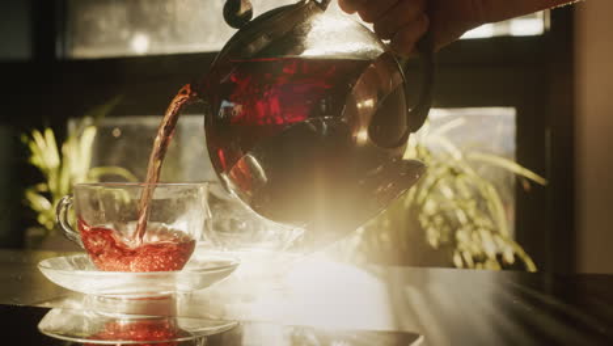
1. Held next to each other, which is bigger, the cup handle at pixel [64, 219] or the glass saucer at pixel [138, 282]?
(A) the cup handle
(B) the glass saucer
B
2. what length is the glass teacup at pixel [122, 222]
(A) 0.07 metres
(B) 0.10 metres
B
